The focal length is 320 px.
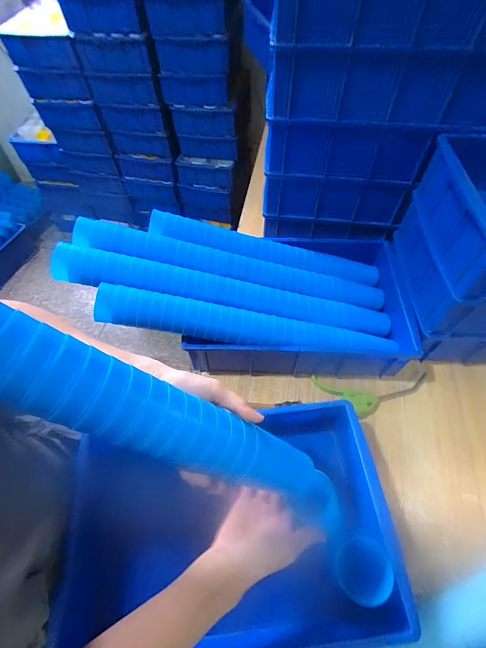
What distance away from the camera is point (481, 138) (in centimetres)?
52.4

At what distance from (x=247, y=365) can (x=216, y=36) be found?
1103 mm

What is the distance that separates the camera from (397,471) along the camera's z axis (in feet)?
1.754

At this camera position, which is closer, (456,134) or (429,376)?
(456,134)

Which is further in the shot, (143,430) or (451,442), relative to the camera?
(451,442)

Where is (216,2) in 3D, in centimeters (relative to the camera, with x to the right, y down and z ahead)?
(-7.9, -94.5, 94.6)

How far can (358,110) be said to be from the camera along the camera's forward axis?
52.0 centimetres

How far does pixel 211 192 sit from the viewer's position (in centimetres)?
148.8

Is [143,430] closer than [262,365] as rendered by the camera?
Yes

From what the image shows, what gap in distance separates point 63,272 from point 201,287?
0.218 m

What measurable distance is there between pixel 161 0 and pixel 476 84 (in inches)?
43.50

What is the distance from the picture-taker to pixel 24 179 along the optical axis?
180.8cm

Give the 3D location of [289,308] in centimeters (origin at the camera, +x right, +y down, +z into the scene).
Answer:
(8.6, -2.8, 58.6)

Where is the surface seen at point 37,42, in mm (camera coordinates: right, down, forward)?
(-683, -936, 1068)

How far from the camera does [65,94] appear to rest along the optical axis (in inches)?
46.77

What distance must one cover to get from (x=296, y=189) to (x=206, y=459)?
555 millimetres

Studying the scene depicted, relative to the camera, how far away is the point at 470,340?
55.6 centimetres

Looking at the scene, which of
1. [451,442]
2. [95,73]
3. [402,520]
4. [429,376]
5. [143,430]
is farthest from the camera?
[95,73]

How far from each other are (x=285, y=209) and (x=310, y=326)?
0.289m

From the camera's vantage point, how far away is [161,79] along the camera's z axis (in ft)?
3.678

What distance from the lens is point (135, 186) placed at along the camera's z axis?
1519 mm

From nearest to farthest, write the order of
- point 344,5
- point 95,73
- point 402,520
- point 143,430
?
point 143,430 → point 344,5 → point 402,520 → point 95,73

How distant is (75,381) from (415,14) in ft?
2.014
